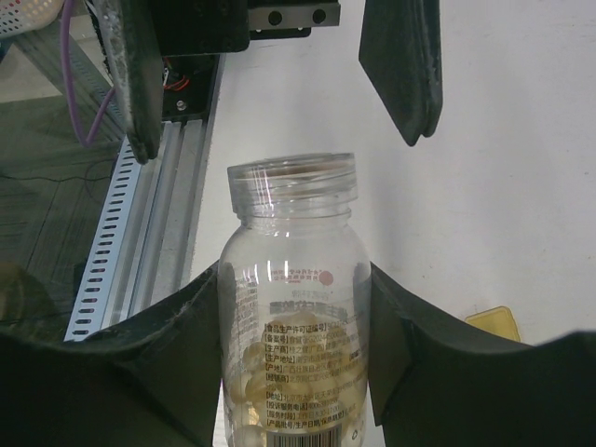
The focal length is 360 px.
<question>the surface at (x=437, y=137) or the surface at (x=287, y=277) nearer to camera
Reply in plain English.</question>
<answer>That's the surface at (x=287, y=277).</answer>
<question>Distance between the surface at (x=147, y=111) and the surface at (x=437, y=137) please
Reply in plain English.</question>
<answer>They're about 36 cm apart.</answer>
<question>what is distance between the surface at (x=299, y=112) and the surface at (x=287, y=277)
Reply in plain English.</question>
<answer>Looks like 38 cm.</answer>
